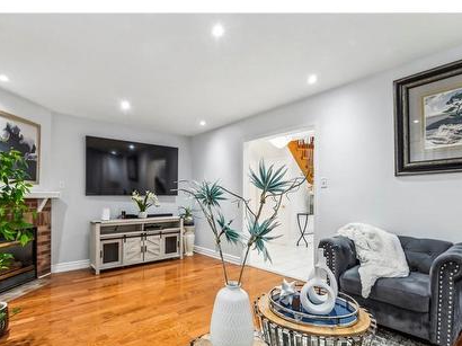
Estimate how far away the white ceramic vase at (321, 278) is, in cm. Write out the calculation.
Edge pixels: (325, 258), (303, 309)
Physical size ≈ 30.6 cm
Apparent size = √((325 − 303)² + (309 − 258)²) = 56 px
Focal length ≈ 260 px
Distance from the camera = focal length × physical size / apparent size = 260 × 30.6 / 56 = 142.1 cm
